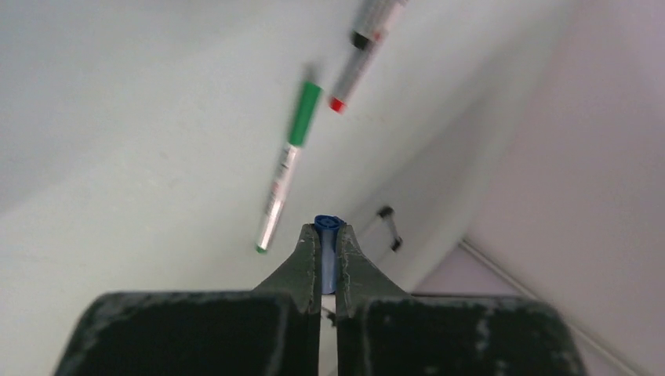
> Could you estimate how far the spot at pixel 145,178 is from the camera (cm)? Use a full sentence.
From where the picture was taken, the spot at pixel 145,178 is about 16.7 cm away.
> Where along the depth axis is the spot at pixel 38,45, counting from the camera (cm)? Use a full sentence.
The spot at pixel 38,45 appears at a camera distance of 11.1 cm.
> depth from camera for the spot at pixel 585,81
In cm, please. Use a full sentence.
The spot at pixel 585,81 is at a depth of 53.2 cm.
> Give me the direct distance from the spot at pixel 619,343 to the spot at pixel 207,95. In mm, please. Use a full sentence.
The distance from the spot at pixel 619,343 to the spot at pixel 207,95 is 1049 mm.
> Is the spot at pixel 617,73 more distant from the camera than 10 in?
yes
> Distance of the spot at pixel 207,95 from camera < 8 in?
yes
